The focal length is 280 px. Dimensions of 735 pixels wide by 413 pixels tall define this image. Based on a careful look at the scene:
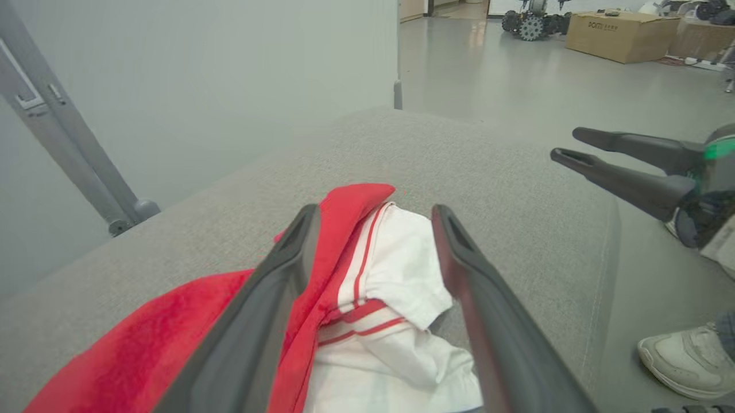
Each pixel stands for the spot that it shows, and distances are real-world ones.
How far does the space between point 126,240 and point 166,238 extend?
3.9 centimetres

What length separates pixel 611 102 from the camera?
1.488 m

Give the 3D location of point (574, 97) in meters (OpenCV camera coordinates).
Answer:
(1.166, -0.565, 1.554)

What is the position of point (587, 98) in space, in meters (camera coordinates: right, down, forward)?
(1.226, -0.554, 1.534)

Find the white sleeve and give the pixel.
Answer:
[397,269]

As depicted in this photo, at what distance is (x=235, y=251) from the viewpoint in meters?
0.278

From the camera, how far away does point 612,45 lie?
1958 millimetres

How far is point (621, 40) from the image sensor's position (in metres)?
1.890

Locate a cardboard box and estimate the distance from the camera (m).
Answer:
(623, 35), 1.865 m

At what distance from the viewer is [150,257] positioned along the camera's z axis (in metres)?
0.266

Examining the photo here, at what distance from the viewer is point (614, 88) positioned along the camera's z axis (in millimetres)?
1644

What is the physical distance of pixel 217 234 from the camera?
29.8 cm

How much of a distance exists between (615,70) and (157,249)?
2712 millimetres

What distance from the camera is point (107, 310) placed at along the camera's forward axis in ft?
0.714
